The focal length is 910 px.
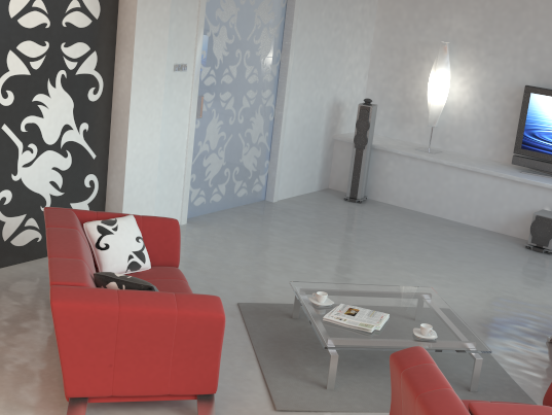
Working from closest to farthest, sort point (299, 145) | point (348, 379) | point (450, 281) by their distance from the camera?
point (348, 379)
point (450, 281)
point (299, 145)

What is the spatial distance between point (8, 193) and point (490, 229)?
5.19 metres

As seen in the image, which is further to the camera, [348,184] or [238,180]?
[348,184]

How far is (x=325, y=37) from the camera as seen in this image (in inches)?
397

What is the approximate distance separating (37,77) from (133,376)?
2.92 m

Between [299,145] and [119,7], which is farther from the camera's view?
[299,145]

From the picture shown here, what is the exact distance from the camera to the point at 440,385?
4.15 metres

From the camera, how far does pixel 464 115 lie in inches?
411

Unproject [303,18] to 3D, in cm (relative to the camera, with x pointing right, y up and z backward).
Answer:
(30, 200, -965)

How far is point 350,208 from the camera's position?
10069 mm

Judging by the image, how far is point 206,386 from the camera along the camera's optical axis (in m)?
5.08

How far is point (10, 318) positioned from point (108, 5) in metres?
2.66

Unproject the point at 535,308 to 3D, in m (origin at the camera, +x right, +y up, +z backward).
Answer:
(2.15, -0.84, -7.48)

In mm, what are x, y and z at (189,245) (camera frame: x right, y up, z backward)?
(-763, -338, -8145)

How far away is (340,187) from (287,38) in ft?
6.90

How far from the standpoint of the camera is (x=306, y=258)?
8.13 metres

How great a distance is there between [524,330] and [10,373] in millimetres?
3802

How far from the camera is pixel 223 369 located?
226 inches

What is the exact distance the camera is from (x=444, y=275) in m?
8.09

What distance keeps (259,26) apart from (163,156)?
1827mm

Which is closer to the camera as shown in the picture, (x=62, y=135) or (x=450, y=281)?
(x=62, y=135)

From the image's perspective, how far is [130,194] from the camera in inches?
306

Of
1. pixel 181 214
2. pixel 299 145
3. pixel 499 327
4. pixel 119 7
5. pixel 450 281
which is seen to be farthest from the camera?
pixel 299 145
